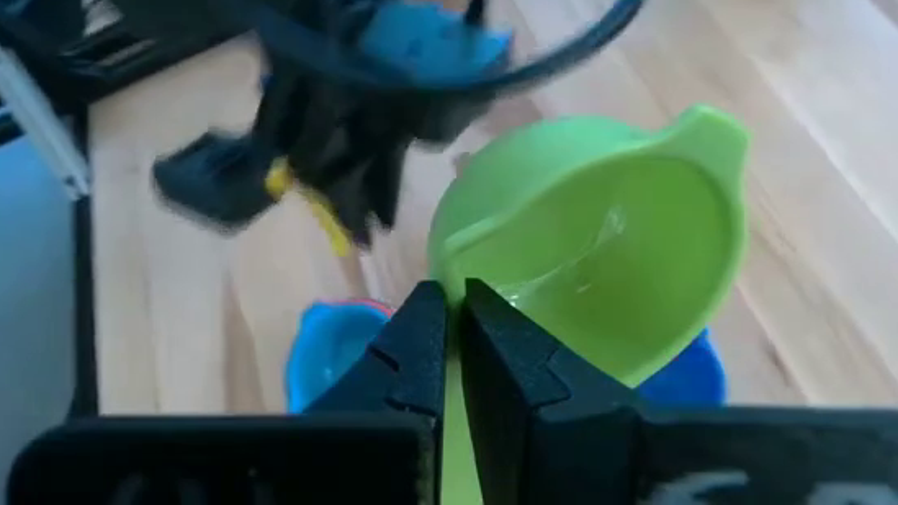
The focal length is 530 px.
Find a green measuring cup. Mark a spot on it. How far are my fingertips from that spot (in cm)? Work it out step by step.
Where the fingertips would meet: pixel (451, 303), depth ~ 10.9 cm
Green measuring cup: pixel (589, 216), depth ~ 13.5 cm
Ahead = object depth - fingertip depth = 13.5 - 10.9 = 2.6 cm
Right of the fingertips ~ 3.8 cm
Down from the fingertips ~ -1.8 cm
Straight-line distance = sqrt(ahead**2 + right**2 + down**2) = sqrt(2.6**2 + 3.8**2 + (-1.8)**2) = 4.9 cm
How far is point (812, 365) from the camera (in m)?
0.295
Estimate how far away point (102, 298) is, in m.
0.442
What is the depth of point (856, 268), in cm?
30.7
